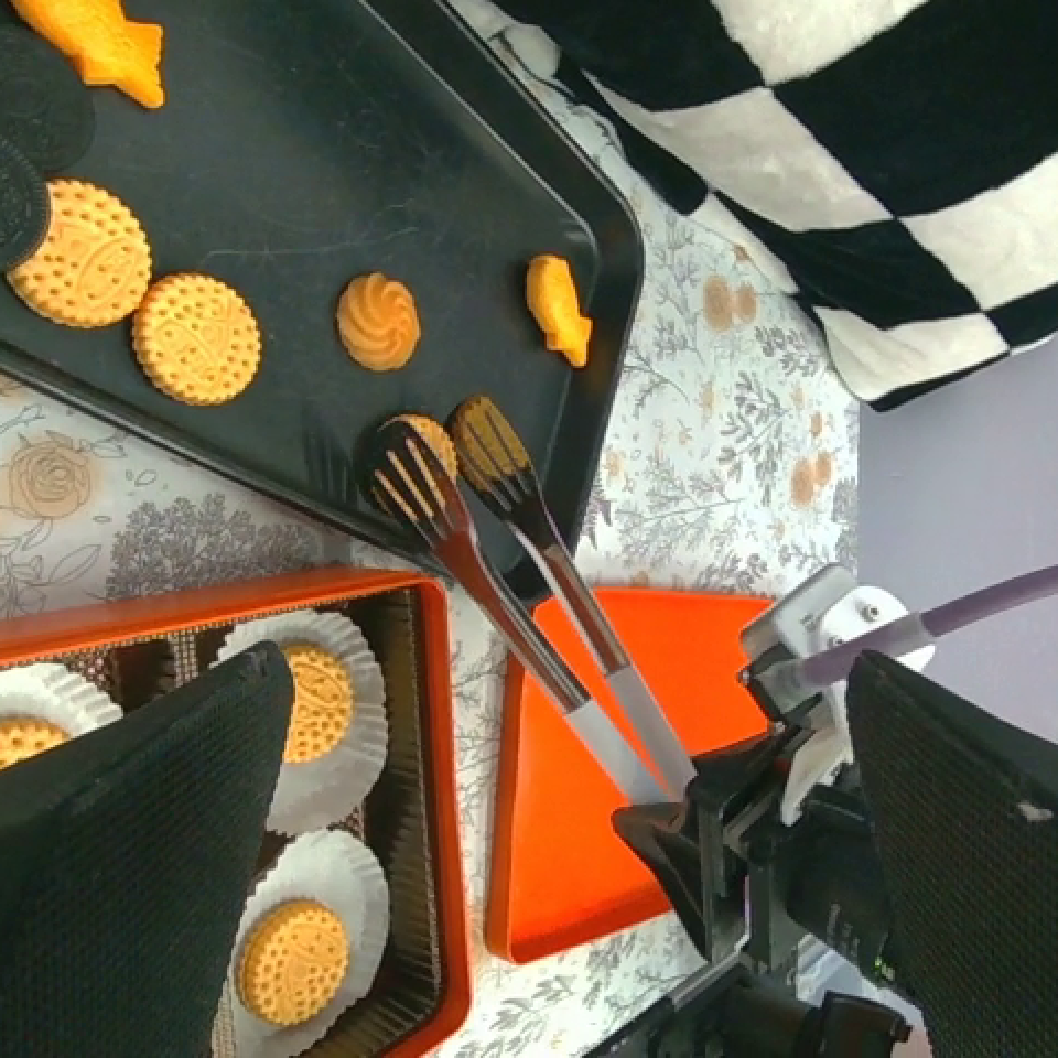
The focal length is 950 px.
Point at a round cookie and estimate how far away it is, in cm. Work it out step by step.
Position in the image: (82, 281)
Opposite edges: (60, 322), (115, 196)
Span in pixels = sqrt((115 - 60)**2 + (322 - 196)**2) = 137 px
Actual span ~ 4.8 cm
Depth = focal length * actual span / span in pixels = 950 * 4.8 / 137 = 33.3 cm
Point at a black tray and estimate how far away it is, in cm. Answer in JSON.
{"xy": [349, 153], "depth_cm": 41.3}
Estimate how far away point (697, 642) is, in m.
0.651
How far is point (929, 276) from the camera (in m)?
0.614
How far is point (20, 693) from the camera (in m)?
0.307
